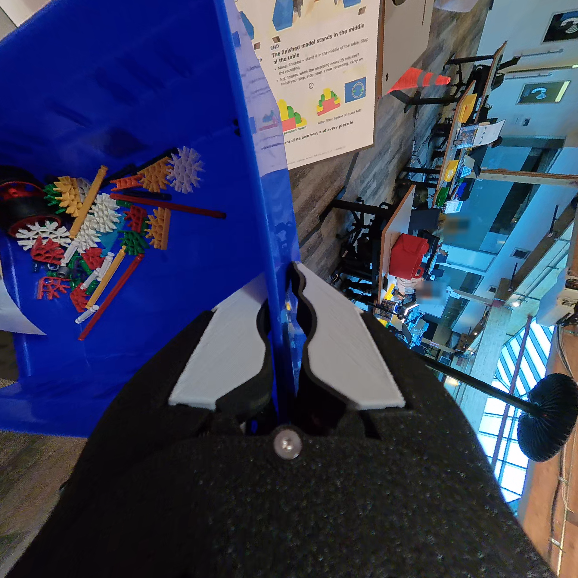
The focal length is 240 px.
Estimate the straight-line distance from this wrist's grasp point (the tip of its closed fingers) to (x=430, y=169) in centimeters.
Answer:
504.1

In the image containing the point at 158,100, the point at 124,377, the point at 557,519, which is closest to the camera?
the point at 158,100

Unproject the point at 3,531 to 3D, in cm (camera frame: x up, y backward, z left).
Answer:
(-122.0, -122.1, 143.8)

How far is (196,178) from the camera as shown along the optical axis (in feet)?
0.67

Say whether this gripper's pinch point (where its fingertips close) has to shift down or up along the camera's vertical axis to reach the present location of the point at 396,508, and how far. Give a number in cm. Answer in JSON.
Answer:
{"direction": "down", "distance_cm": 5.4}

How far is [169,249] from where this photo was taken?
0.22 metres

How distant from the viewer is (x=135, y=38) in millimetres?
131

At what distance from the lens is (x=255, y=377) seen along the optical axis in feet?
0.23

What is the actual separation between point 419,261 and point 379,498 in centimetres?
287.7

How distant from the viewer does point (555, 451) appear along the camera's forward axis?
0.94 m

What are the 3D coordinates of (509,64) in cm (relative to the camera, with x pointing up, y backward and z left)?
(415.3, -448.8, -408.7)

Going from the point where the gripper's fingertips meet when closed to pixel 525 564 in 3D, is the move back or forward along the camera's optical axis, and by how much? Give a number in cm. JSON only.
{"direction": "back", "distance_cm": 11.3}

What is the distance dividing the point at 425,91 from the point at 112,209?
18.012 ft

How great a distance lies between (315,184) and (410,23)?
3.899 ft

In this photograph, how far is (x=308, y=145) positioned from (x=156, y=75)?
0.29 meters

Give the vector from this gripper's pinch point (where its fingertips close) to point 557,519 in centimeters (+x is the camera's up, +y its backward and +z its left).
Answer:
(-249.0, -245.3, -287.9)

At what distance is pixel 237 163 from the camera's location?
19.3cm

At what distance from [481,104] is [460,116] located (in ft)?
5.88

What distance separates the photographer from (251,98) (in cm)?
10.2

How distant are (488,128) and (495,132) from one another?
7.09 inches

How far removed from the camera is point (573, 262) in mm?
4170

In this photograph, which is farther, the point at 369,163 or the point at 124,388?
the point at 369,163

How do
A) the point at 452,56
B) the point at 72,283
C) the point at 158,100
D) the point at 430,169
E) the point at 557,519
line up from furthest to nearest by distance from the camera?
the point at 452,56 > the point at 430,169 > the point at 557,519 > the point at 72,283 > the point at 158,100

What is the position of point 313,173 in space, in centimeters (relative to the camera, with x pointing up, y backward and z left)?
(109.2, -229.4, -23.5)

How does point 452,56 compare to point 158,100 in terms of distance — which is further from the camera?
point 452,56

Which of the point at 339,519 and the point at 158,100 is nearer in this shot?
the point at 339,519

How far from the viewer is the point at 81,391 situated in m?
0.20
